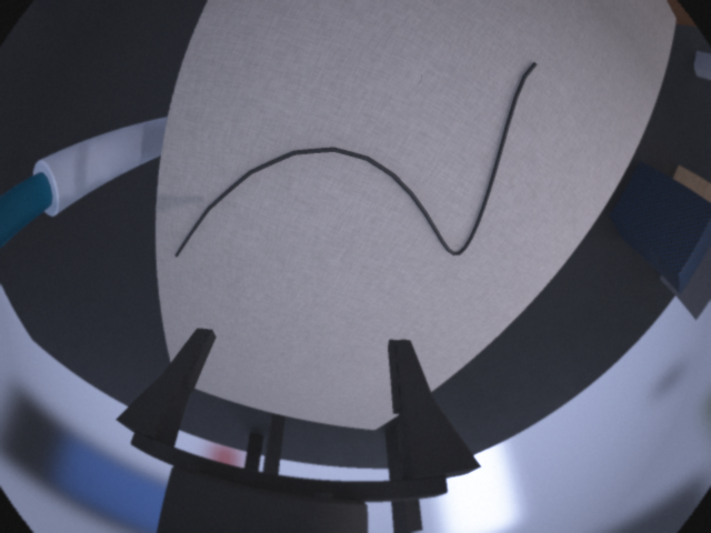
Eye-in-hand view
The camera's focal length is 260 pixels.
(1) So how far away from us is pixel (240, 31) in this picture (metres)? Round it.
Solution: 0.14
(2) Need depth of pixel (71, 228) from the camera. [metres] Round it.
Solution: 0.88
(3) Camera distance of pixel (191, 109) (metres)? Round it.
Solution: 0.17
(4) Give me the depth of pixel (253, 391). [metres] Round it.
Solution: 0.45
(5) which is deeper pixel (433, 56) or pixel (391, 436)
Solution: pixel (391, 436)
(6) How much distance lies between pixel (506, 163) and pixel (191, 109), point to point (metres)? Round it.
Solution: 0.30
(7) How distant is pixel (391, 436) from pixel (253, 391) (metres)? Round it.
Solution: 2.31
